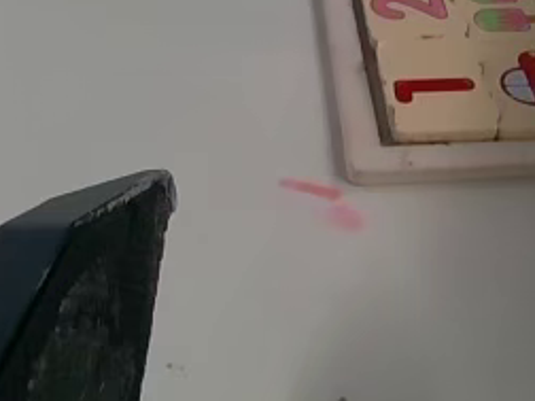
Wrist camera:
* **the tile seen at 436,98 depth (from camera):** 21 cm
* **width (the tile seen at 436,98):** 3 cm
